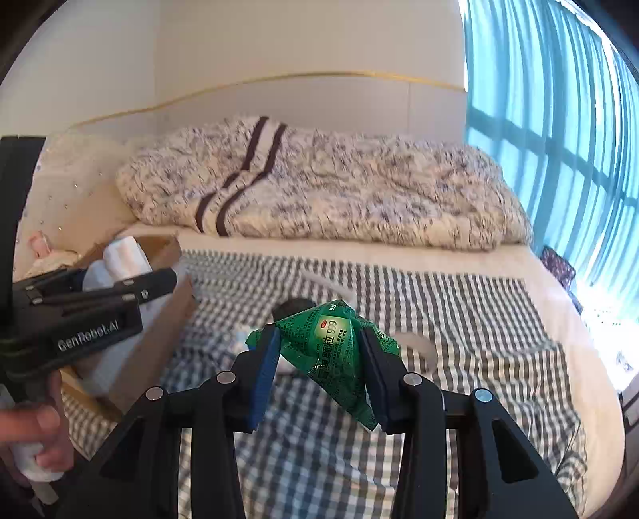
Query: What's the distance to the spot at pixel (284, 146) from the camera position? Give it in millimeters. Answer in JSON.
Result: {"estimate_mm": 957}
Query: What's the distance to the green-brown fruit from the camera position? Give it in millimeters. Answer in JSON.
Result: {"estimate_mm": null}
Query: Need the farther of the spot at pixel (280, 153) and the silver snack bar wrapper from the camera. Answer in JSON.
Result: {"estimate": null}
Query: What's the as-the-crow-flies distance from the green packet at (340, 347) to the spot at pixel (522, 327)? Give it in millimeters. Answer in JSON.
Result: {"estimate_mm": 444}
